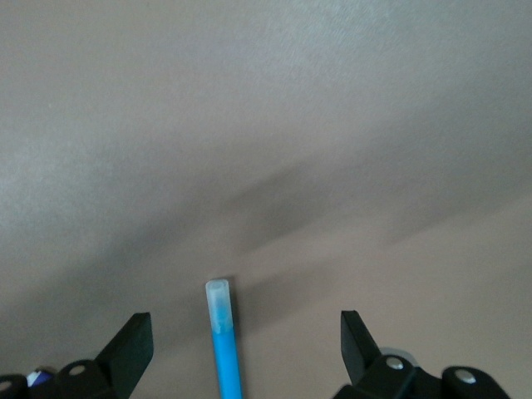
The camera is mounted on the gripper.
The planar move that aligns the end effector with the marker is 0.8in left and 1.8in down.
Moving straight along its axis, the tool tip reaches the level of the marker after 2.3in.
